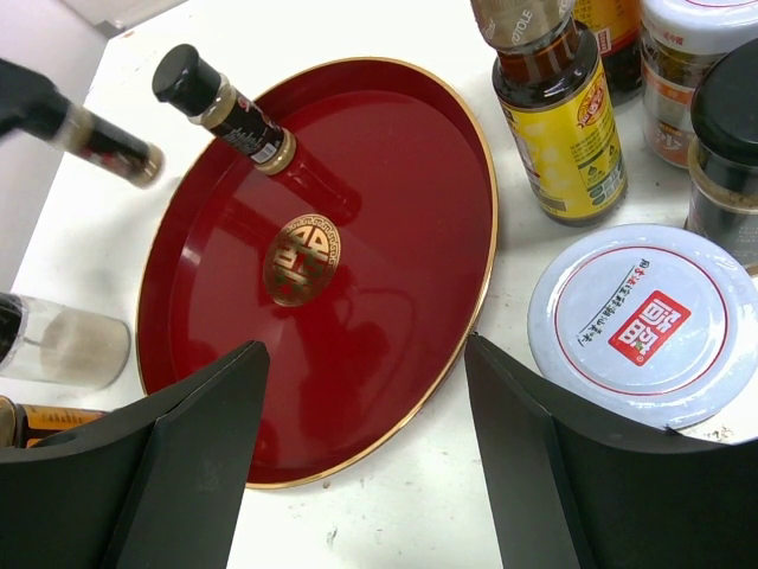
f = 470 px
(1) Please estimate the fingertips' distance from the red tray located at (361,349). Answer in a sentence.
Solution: Measured from the fingertips, the red tray located at (361,349) is 13.6 cm away.
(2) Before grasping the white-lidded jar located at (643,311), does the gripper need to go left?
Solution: Nope.
